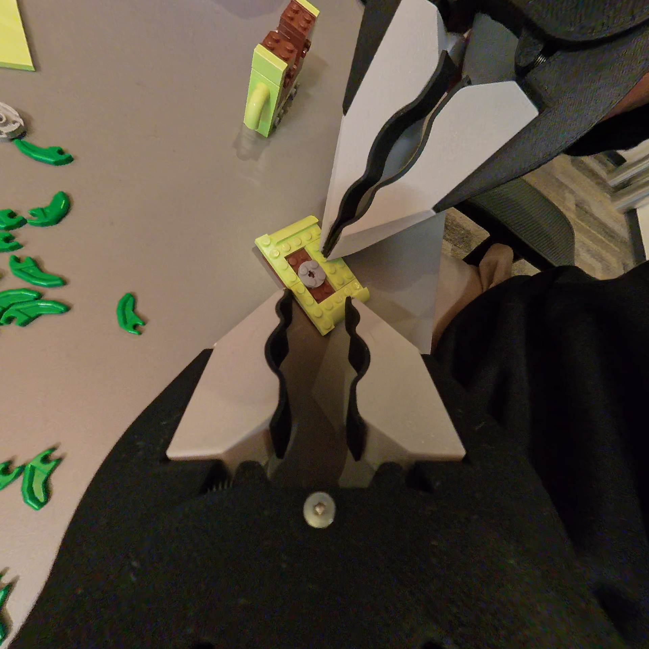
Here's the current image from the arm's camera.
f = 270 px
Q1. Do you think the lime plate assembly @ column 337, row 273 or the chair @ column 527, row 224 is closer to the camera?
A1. lime plate assembly

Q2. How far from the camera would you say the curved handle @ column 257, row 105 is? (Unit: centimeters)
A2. 14.6

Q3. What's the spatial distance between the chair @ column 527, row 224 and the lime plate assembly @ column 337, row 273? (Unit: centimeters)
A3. 28.1

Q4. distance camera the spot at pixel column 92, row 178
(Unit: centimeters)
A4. 12.9

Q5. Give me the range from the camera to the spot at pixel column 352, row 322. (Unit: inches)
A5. 5.0

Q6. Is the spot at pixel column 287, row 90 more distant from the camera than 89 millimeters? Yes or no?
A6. yes

